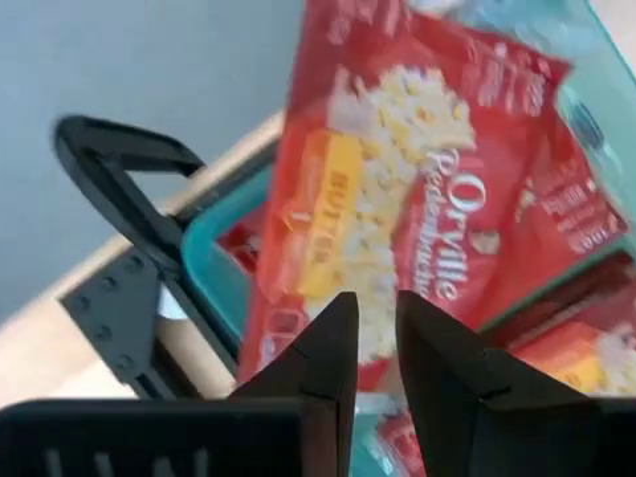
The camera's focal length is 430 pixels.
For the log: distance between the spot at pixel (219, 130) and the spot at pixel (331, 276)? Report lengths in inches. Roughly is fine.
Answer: 37in
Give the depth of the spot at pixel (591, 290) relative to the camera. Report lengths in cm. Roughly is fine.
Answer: 19cm
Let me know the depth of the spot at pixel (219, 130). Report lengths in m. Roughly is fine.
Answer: 1.03m
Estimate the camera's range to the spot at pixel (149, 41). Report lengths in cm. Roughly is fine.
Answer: 104cm
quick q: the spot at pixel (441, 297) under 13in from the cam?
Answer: Yes
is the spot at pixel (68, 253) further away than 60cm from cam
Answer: Yes
